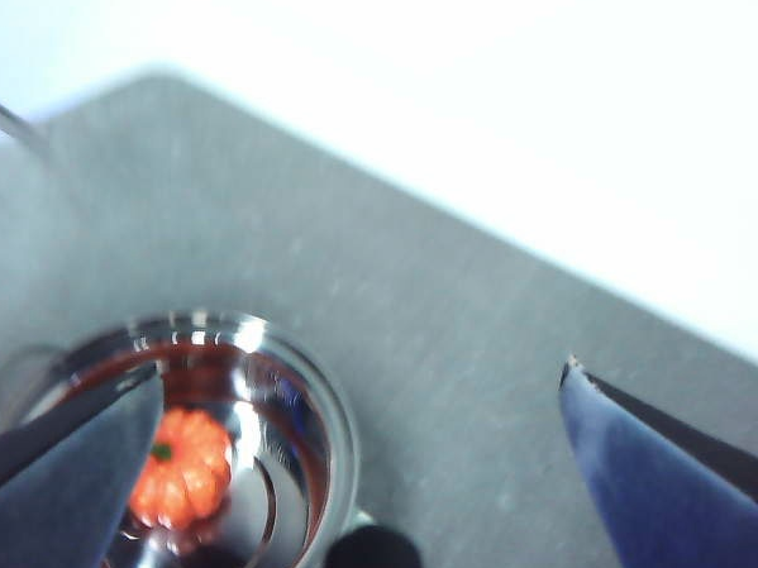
Q1. Could you tell me the side and height adjustment to line the gripper up with the orange pumpkin at <180, 466>? Round it.
A1. Left by 0.12 m, down by 0.20 m

Q2. Could you tell me the side and height adjustment to line the gripper up with the pot at <327, 409>? Round it.
A2. Left by 0.03 m, down by 0.17 m

Q3. how far do the fingers have to go forward to get to the orange pumpkin at <180, 466>
Round it.
A3. 0.20 m

